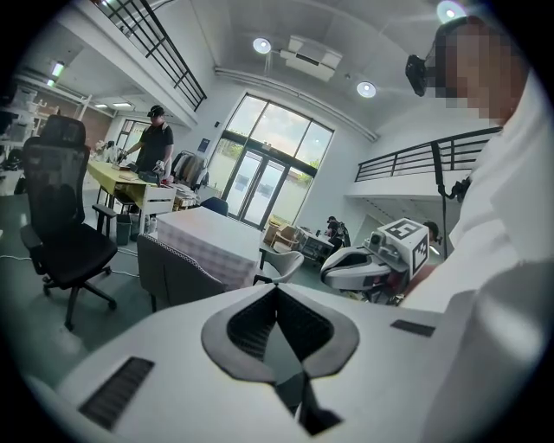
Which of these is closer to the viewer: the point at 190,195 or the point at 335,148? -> The point at 190,195
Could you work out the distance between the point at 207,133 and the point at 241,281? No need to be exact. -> 4.7 meters
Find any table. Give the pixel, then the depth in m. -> 205,239, 0.7 meters
